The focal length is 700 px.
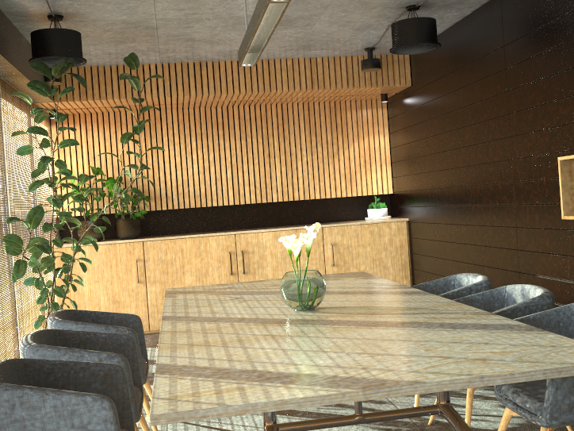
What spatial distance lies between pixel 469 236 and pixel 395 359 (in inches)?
207

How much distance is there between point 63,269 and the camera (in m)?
7.52

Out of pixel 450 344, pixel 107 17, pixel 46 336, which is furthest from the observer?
pixel 107 17

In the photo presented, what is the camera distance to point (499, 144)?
278 inches

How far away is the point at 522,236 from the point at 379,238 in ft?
10.9

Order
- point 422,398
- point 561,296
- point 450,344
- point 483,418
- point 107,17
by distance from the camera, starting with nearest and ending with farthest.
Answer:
1. point 450,344
2. point 483,418
3. point 422,398
4. point 561,296
5. point 107,17

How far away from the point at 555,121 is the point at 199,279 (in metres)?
5.23

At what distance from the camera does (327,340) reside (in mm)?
3455

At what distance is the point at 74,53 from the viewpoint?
21.0 ft

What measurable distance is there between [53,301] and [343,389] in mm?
5701

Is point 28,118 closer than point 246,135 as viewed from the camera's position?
Yes

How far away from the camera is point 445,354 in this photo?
2.97 metres

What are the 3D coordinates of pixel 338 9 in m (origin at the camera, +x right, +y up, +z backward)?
(0.52, 2.05, -6.96)

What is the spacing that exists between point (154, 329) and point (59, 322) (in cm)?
468

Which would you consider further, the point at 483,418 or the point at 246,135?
the point at 246,135

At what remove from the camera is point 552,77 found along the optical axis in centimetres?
599

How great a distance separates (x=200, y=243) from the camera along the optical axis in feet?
31.3

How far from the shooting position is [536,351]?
115 inches

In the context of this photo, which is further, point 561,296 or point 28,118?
point 28,118

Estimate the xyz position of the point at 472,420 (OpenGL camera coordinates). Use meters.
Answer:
(1.30, -1.44, -4.95)

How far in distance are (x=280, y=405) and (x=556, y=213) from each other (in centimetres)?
437

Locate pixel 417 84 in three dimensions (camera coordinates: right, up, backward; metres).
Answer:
(1.71, 1.72, -9.22)

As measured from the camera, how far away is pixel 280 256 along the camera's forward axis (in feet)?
31.8
